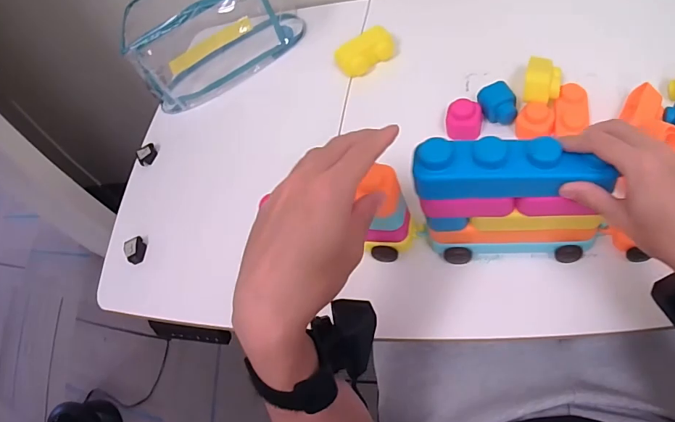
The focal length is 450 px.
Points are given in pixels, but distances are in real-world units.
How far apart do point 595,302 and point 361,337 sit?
276mm

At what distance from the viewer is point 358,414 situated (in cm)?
35.2

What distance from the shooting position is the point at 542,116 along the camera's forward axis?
48.8 cm

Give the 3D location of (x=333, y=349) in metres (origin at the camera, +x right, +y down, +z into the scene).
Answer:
(-0.006, 0.099, 0.314)

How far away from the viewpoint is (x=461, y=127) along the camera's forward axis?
0.54m

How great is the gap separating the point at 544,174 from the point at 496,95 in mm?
238

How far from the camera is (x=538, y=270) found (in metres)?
0.45

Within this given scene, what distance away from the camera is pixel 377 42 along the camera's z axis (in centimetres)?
64.1

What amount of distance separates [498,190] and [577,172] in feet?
0.22

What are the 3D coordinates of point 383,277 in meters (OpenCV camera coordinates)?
(0.051, 0.075, 0.504)

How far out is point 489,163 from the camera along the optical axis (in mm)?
344

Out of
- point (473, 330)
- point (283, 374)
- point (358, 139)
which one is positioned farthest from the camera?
point (473, 330)

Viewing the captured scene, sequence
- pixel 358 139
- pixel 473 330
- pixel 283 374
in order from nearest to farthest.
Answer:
1. pixel 283 374
2. pixel 358 139
3. pixel 473 330

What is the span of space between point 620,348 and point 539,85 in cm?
35.3

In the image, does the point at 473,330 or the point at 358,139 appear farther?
the point at 473,330

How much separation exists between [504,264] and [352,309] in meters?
0.23

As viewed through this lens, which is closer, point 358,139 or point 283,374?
point 283,374

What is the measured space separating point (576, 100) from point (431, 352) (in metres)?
0.37

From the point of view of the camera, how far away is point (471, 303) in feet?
1.54

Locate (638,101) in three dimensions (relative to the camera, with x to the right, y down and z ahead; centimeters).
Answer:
(36.6, -14.0, 44.8)

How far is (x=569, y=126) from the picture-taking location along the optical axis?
0.48 meters

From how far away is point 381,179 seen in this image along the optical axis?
1.335ft
